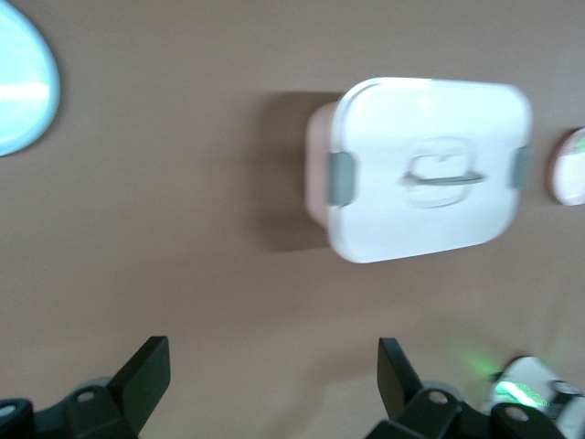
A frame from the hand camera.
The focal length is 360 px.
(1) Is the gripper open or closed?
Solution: open
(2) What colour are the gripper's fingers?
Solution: black
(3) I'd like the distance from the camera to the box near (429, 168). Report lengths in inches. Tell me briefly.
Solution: Estimated at 18.9 inches.
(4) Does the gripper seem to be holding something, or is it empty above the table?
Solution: It looks empty
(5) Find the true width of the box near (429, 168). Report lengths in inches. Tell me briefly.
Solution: Close to 9.5 inches.
